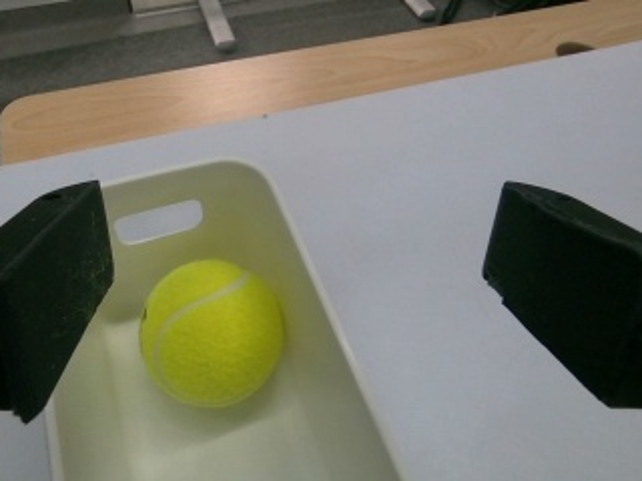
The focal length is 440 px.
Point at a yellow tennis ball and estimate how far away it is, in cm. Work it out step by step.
Position in the image: (213, 331)
Edges: (213, 259), (213, 405)
Size in pixels = 405 - 259 = 146 px
Real size ≈ 6.7 cm
Depth = focal length · real size / size in pixels = 440 · 6.7 / 146 = 20.2 cm
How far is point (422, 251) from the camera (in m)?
0.276
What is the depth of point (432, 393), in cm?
22.1
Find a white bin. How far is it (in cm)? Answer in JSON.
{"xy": [287, 231], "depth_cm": 17.1}
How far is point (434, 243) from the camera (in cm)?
28.0
